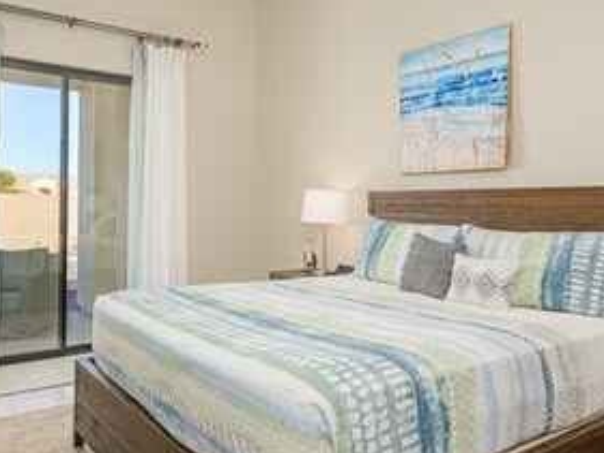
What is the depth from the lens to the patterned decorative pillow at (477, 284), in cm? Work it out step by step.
Edge pixels: (452, 271), (513, 281)
Actual size parallel to the image plane ≈ 30.1 cm
Apparent size = sqrt((513 - 452)^2 + (281 - 271)^2) = 62 px
Focal length ≈ 560 px
Distance from the camera = focal length * actual size / apparent size = 560 * 30.1 / 62 = 271.9 cm
